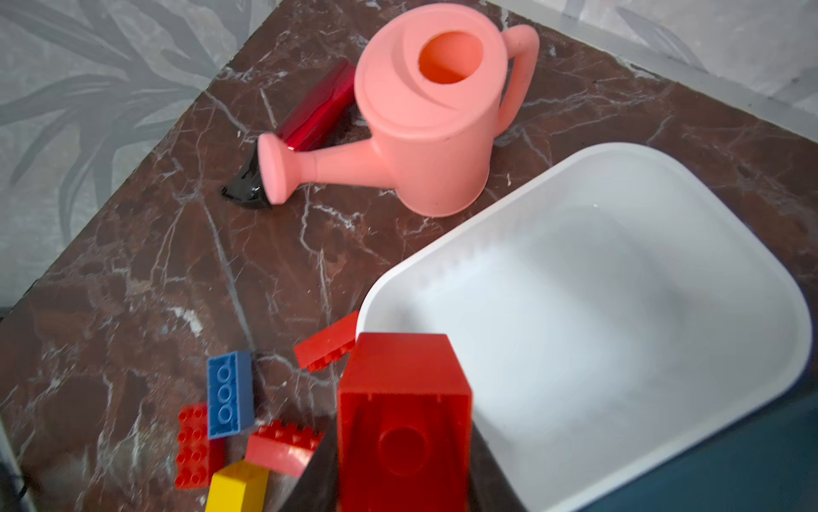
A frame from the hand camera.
[request] After spinning the image half a turn, is the blue brick near (231, 414) on the left-hand side?
[reply] no
[request] Reading the photo right to left like a line of Arabic text, do you come to the blue brick near (231, 414) after or before the photo's centre?
[reply] after
[request] If the image is split into two equal columns numbered 0 and 1 from the right, which holds the yellow lego near (240, 482), column 1 or column 0?
[reply] column 1
